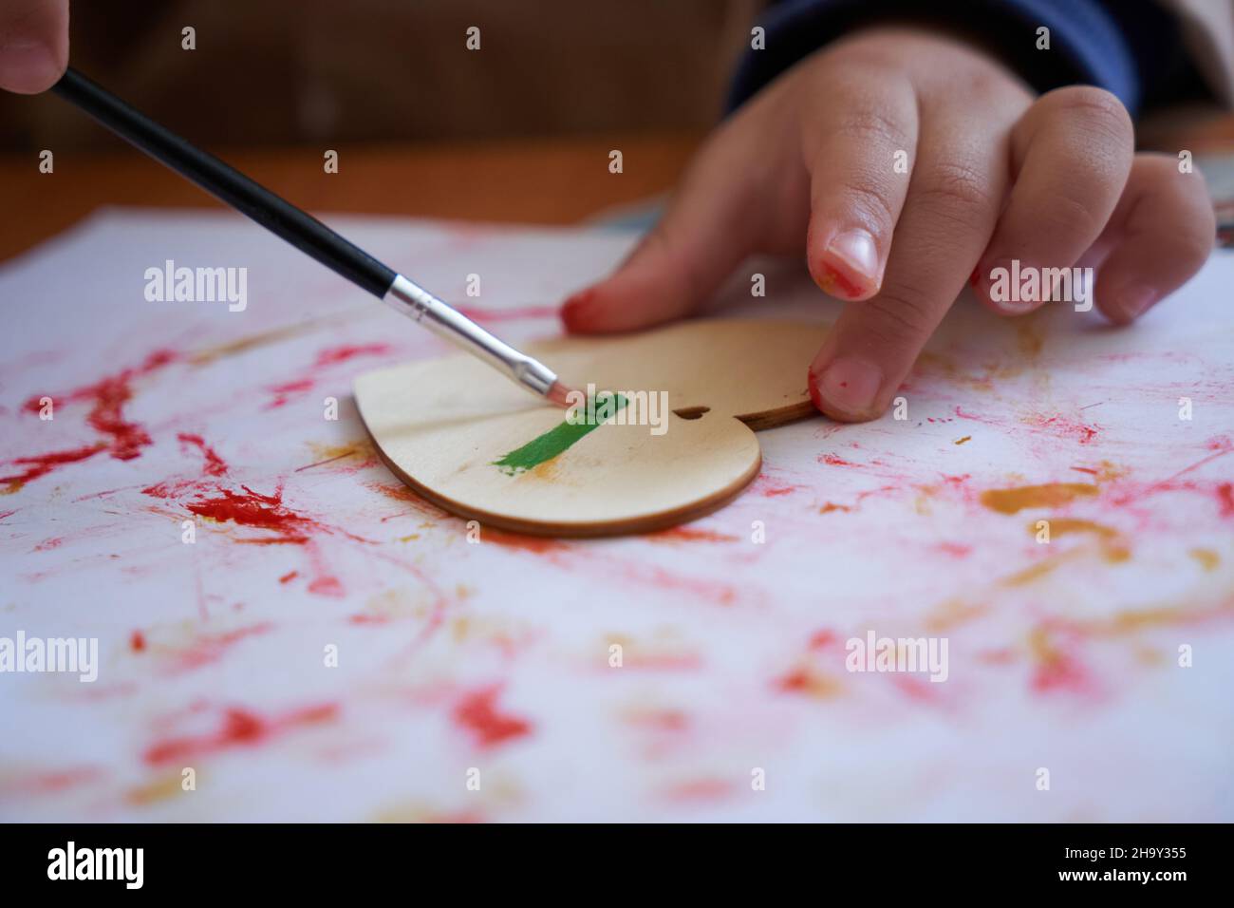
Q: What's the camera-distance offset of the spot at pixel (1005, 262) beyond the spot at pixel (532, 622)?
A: The spot at pixel (1005, 262) sits 1.9 inches further back.
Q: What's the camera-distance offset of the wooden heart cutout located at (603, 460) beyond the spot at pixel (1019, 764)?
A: The wooden heart cutout located at (603, 460) sits 1.7 inches further back.
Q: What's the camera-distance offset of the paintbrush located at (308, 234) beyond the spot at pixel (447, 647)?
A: The paintbrush located at (308, 234) sits 1.4 inches further back.
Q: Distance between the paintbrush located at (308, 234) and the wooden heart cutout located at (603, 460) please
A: My estimate is 2.1 inches.
